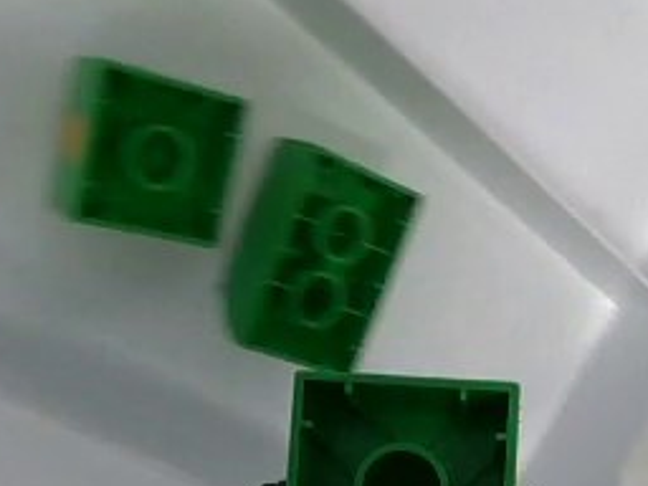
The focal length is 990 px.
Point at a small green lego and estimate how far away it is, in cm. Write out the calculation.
Pixel: (325, 234)
Opposite edges: (277, 356), (351, 164)
Apparent span = √((351 - 277)² + (356 - 164)²) = 206 px
True span ≈ 4.7 cm
Distance = focal length × true span / apparent span = 990 × 4.7 / 206 = 22.6 cm
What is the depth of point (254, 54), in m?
0.226
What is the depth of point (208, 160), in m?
0.207
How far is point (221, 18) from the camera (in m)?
0.219
